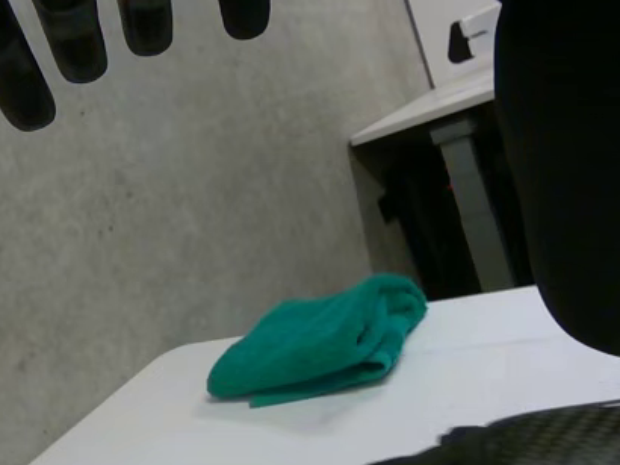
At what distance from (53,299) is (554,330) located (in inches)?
23.63

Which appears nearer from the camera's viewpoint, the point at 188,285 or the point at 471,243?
the point at 188,285

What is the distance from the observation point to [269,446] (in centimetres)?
52.5

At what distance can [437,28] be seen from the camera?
247.0 cm

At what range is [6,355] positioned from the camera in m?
0.686

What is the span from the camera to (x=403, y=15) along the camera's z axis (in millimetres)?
2545

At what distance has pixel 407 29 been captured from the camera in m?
2.545

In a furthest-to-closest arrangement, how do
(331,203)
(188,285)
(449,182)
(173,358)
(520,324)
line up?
(449,182)
(331,203)
(188,285)
(173,358)
(520,324)

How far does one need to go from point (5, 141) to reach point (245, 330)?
553 mm

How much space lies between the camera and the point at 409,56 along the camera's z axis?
248.5 cm

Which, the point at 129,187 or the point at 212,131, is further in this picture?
the point at 212,131

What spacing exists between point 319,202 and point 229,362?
0.892 meters

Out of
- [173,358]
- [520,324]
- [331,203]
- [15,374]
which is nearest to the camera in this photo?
[520,324]

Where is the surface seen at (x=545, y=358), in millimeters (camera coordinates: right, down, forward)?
(199, 107, 515)

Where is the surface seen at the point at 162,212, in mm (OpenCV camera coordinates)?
(-250, -33, 989)

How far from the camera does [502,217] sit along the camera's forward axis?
1.674 m

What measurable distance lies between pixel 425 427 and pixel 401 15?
231.5cm

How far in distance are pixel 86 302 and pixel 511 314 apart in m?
0.554

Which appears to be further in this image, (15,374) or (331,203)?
(331,203)

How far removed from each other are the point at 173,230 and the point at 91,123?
8.73 inches

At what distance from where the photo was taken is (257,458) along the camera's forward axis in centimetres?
51.2

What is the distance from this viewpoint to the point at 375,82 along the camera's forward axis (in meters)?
2.064

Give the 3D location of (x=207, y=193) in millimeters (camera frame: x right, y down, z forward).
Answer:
(-193, -73, 1111)
